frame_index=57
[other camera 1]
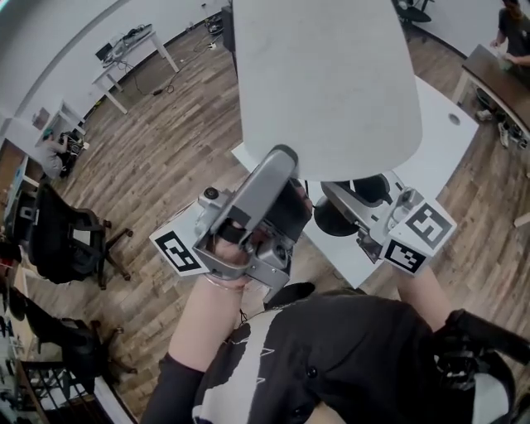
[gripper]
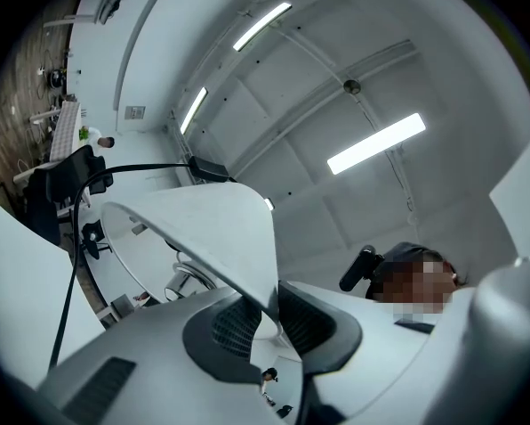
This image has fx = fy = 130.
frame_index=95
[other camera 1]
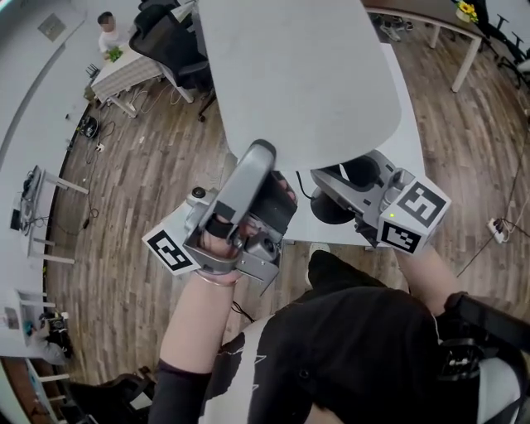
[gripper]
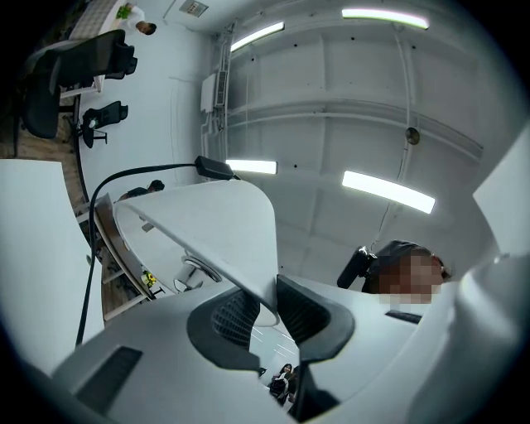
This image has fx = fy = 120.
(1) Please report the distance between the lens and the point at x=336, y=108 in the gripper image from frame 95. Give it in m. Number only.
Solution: 1.57
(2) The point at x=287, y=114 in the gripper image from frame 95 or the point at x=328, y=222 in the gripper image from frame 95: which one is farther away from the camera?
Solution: point at x=328, y=222 in the gripper image from frame 95
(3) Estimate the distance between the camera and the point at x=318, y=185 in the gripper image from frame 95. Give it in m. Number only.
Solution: 2.36
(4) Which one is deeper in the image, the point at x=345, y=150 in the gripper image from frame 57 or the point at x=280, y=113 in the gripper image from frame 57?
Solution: point at x=280, y=113 in the gripper image from frame 57
